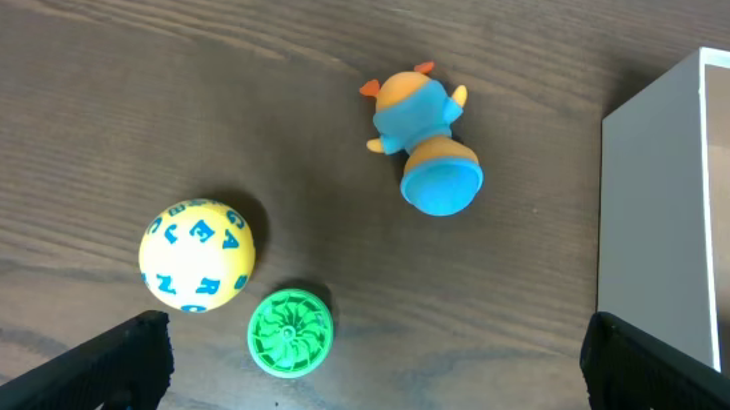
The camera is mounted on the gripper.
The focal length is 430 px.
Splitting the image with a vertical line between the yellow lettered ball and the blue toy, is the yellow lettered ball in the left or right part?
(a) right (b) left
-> (b)
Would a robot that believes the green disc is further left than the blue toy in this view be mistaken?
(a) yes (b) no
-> (b)
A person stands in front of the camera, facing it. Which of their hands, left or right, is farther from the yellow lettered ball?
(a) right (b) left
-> (b)
